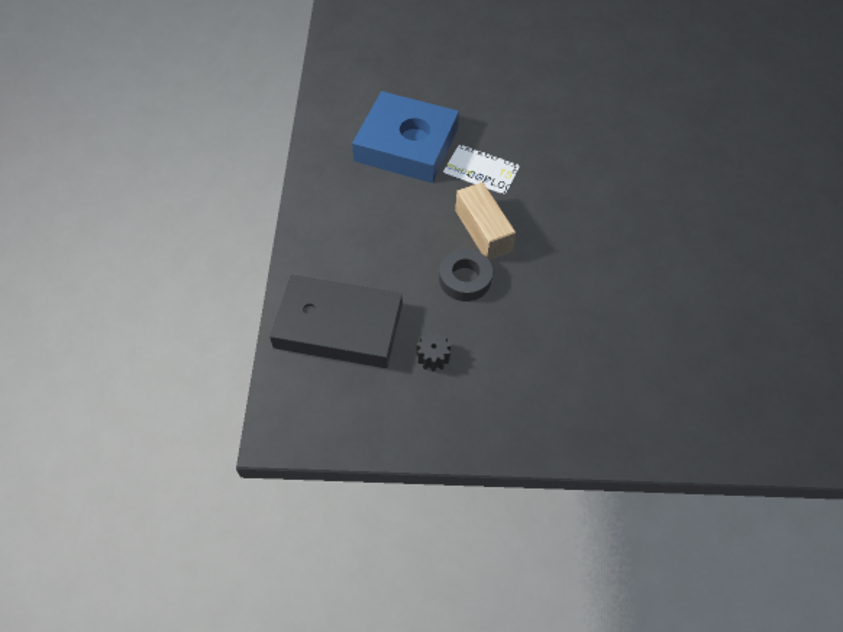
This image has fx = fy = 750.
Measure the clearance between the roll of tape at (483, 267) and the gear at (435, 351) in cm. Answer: 6
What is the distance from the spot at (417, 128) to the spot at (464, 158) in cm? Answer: 7
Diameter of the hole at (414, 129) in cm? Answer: 4
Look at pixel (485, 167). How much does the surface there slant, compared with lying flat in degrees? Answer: 0
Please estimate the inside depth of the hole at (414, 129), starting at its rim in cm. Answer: 2
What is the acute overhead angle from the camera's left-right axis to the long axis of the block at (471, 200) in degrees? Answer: 66
